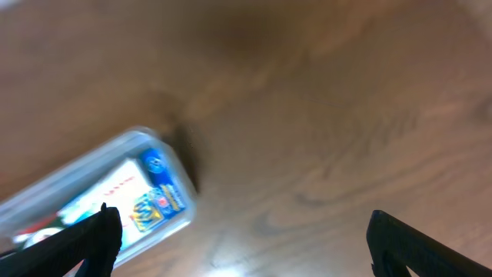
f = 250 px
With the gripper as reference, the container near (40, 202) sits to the left.
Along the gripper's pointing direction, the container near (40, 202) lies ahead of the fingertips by 20.1 centimeters.
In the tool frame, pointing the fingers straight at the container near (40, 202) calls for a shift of 28.4 centimeters left and 15.4 centimeters down.
